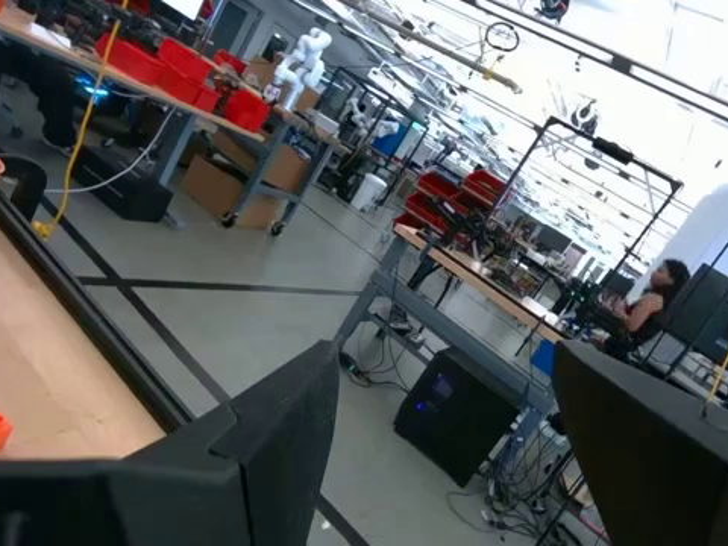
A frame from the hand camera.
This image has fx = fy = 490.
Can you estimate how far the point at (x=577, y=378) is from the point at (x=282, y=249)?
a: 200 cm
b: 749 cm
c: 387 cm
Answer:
c
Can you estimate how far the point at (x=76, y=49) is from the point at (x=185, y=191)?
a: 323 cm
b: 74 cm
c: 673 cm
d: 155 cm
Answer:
d
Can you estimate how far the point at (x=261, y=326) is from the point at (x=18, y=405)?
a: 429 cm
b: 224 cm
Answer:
b
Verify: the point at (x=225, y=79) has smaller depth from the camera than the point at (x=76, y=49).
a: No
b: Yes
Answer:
a
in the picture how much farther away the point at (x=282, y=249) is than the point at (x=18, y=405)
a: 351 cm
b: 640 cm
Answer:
a
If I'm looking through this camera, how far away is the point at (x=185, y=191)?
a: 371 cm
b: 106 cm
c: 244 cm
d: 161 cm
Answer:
a
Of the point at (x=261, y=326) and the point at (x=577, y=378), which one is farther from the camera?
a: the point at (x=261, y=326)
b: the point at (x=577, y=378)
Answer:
a
